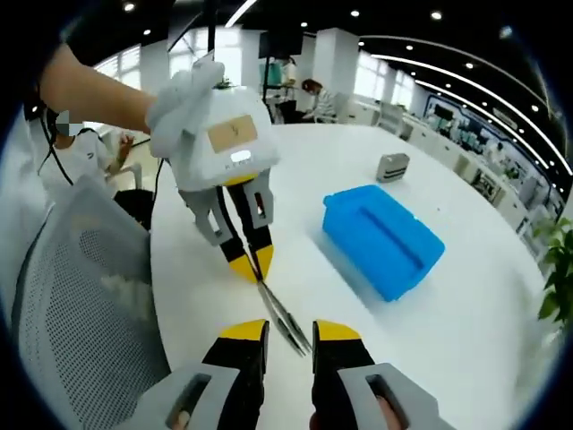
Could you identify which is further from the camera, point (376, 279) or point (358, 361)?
point (376, 279)

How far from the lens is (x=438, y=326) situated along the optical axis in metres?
0.173

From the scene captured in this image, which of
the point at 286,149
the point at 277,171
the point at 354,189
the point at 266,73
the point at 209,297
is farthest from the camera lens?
the point at 266,73

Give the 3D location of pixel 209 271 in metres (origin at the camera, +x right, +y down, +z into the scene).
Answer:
(-0.100, 0.053, 0.223)

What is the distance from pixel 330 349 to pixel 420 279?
0.528 feet

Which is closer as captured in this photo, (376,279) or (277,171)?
(376,279)

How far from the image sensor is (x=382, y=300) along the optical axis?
0.680ft

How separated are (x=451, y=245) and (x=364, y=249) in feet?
0.834

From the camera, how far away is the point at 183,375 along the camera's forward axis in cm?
4.3

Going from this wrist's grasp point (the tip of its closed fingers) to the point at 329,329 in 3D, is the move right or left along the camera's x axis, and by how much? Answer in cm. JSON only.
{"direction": "right", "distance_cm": 1.7}

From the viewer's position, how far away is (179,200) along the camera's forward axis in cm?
32.4

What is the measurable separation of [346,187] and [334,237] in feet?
0.546

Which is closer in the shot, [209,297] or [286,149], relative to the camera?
[209,297]

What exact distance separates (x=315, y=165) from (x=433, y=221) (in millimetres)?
317

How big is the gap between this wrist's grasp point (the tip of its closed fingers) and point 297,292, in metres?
0.089

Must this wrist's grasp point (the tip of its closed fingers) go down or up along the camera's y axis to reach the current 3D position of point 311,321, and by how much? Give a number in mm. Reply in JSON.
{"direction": "down", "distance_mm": 38}

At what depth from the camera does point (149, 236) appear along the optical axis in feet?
0.865

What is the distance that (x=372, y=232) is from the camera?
290 millimetres

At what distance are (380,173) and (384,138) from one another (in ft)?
1.841

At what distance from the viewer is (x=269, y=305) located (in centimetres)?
20.0

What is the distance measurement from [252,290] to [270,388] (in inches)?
4.49

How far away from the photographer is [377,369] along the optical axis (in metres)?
0.050

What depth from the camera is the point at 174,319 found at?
17.1cm

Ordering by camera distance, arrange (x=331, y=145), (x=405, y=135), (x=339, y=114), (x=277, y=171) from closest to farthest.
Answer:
(x=277, y=171) < (x=331, y=145) < (x=339, y=114) < (x=405, y=135)

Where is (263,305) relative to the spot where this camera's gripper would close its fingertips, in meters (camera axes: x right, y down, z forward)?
(-0.032, 0.023, 0.073)

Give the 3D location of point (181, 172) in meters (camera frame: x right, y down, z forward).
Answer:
(-0.060, -0.032, 0.091)

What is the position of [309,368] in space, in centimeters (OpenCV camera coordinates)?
(2.0, 13.7, 15.1)
